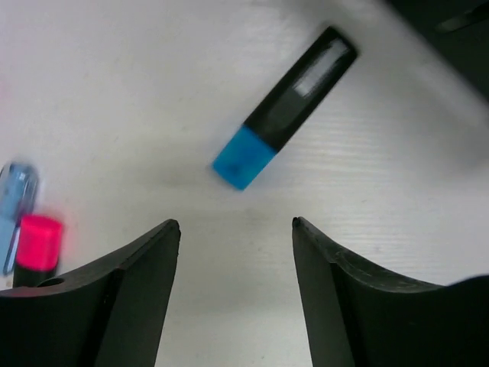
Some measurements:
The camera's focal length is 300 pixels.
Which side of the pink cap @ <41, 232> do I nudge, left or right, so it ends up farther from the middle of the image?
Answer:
Right.
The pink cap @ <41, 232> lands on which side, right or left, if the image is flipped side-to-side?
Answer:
Right.
